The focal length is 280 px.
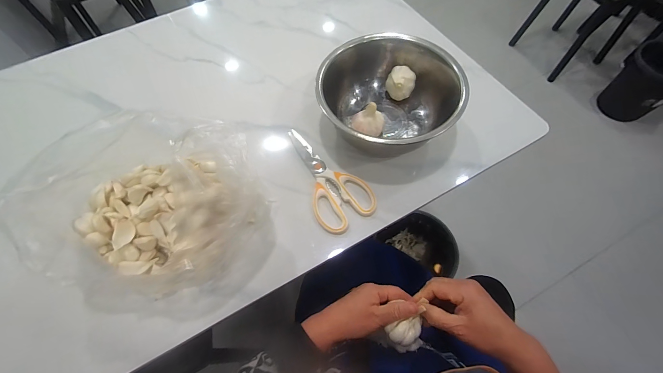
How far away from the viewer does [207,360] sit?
0.674 metres

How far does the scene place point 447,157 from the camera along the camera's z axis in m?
0.469

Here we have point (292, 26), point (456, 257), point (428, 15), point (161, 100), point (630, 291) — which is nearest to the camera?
point (161, 100)

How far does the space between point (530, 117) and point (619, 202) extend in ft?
4.724

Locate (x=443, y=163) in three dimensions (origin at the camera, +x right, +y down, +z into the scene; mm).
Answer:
(183, -38, 465)

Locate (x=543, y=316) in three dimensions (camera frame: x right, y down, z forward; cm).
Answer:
(85.3, 52.3, 114.1)

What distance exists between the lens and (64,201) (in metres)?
0.392

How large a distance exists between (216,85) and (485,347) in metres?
0.597

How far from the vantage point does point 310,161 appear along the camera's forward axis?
18.86 inches

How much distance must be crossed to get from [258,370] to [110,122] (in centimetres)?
32.6

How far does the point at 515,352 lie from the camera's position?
0.295 metres

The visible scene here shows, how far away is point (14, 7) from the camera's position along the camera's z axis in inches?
50.07

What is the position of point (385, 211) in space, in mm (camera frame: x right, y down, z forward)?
(83, 38, 433)

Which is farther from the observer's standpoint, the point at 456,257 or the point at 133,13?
the point at 133,13

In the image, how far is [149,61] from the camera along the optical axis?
60.3 centimetres

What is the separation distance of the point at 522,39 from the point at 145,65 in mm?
1946

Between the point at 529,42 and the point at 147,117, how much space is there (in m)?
2.079

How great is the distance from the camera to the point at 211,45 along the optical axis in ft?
2.052

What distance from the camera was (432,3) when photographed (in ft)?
6.750

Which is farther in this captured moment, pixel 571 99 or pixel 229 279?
pixel 571 99

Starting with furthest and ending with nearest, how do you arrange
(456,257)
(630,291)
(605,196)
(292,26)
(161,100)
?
(605,196)
(630,291)
(456,257)
(292,26)
(161,100)

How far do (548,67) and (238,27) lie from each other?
1701 mm
